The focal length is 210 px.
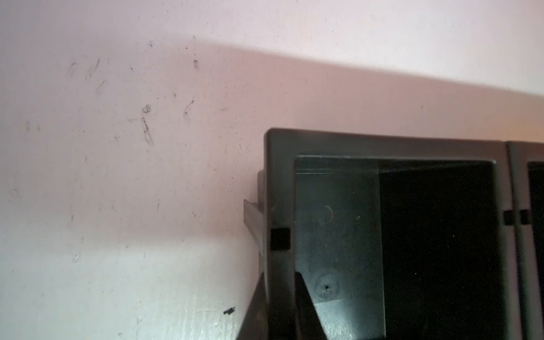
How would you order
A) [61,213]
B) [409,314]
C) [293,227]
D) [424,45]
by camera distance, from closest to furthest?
[293,227] < [61,213] < [409,314] < [424,45]

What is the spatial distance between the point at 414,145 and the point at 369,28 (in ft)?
0.459

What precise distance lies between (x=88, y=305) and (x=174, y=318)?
46mm

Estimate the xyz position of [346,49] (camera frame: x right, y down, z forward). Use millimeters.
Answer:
(62, -93, 169)

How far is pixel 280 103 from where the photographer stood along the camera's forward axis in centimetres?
15.3

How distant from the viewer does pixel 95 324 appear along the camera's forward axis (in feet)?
0.396

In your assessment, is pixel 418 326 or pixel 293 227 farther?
pixel 418 326

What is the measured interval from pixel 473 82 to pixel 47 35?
1.119ft

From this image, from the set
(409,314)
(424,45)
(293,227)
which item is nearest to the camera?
(293,227)

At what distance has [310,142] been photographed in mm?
78

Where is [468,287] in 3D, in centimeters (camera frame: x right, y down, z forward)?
(10.9, 6.1, 11.3)

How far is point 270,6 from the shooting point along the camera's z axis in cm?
15.6

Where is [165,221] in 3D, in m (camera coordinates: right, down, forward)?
(-0.066, 0.030, 0.132)

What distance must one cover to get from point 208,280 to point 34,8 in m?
0.182

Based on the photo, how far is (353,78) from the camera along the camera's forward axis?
16.9 centimetres

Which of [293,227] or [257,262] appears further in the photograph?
[257,262]

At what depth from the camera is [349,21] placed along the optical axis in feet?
0.562

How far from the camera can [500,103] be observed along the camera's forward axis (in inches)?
8.22

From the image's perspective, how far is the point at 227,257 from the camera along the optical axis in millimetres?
140

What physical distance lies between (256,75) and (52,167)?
0.132 meters

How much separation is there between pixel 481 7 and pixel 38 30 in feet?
1.238

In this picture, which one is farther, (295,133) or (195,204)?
(195,204)

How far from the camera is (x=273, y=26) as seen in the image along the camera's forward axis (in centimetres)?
15.6
